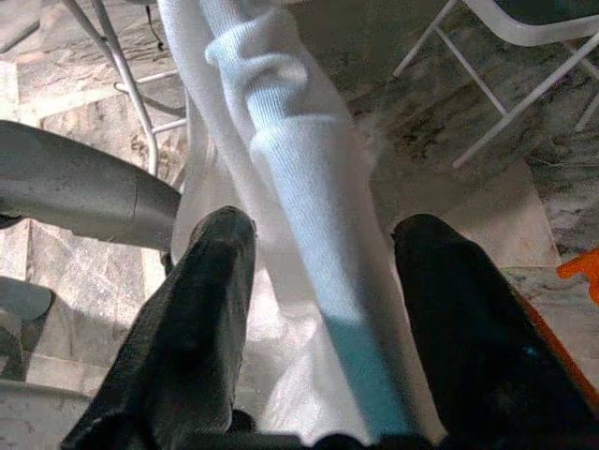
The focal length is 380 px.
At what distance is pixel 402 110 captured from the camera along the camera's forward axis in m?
1.141

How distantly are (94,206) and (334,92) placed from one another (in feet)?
1.170

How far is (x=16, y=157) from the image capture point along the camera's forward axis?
12.52 inches

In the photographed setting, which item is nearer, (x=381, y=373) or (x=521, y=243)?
(x=381, y=373)

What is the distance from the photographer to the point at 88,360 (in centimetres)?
88.1

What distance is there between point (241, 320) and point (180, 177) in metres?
1.077

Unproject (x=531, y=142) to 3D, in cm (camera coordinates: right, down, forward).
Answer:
(66.2, -22.0, 105.8)

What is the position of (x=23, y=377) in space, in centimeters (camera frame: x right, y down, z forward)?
(-64.5, 36.8, 87.5)

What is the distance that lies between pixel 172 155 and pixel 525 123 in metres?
1.054

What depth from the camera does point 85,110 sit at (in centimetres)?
126.1

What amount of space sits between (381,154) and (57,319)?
0.958 metres

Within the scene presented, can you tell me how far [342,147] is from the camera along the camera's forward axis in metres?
0.087

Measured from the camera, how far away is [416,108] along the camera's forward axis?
3.743ft

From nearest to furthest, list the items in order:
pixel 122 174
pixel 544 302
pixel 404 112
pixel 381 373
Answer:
pixel 381 373 < pixel 122 174 < pixel 544 302 < pixel 404 112

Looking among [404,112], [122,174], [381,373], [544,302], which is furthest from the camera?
[404,112]

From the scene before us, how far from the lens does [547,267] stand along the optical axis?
89.0 cm

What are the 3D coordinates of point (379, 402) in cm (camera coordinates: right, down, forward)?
(1.6, 3.6, 7.3)

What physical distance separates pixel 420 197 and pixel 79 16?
0.893 meters

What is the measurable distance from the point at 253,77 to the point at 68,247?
112.8 cm

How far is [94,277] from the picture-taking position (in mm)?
983

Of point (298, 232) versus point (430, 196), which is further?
point (430, 196)

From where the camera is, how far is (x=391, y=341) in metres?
0.076

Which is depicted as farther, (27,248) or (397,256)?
(27,248)
